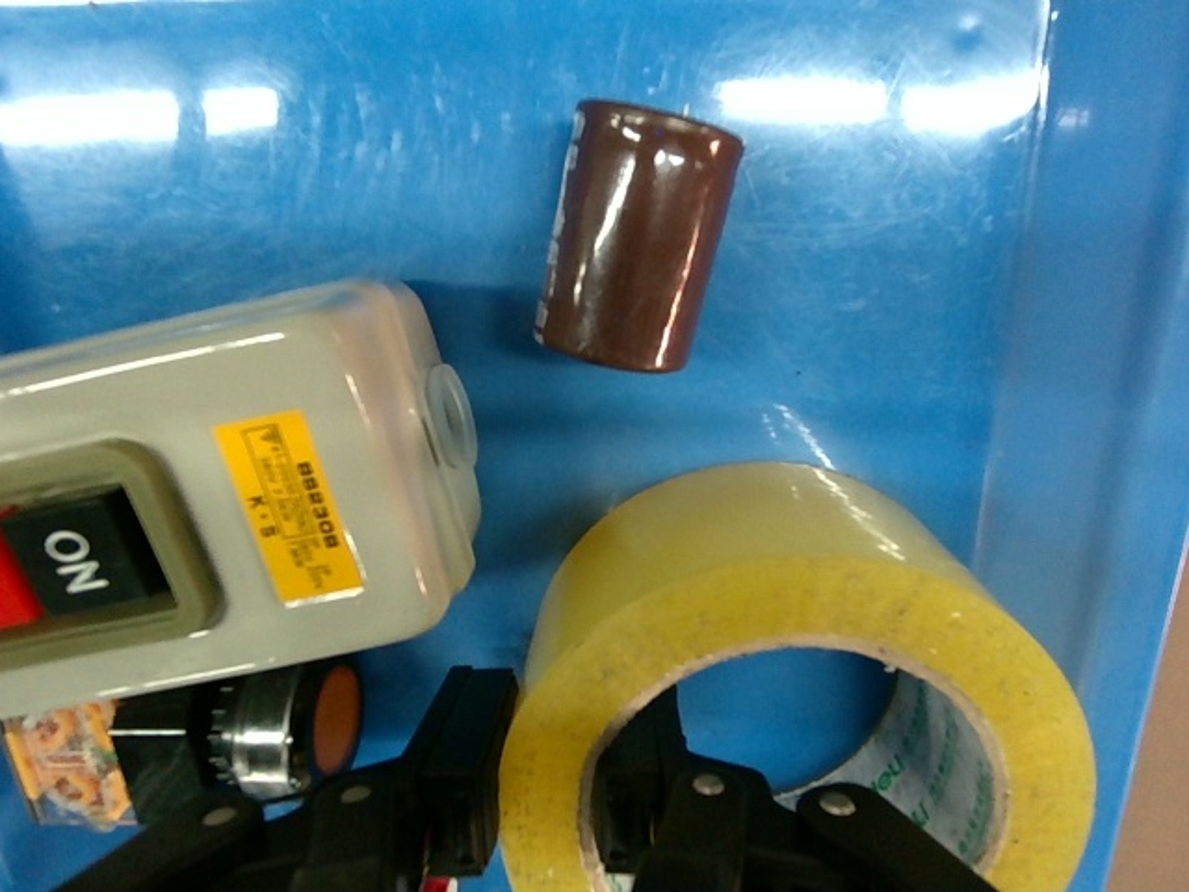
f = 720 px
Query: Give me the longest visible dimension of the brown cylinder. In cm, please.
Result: Looks like 4.2 centimeters.
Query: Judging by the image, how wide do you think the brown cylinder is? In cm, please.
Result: About 2.8 centimeters, judging by the image.
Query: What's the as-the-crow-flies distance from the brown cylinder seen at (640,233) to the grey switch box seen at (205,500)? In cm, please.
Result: Looks like 7.9 centimeters.
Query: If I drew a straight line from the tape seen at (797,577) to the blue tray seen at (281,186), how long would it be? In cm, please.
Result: Approximately 12.2 centimeters.
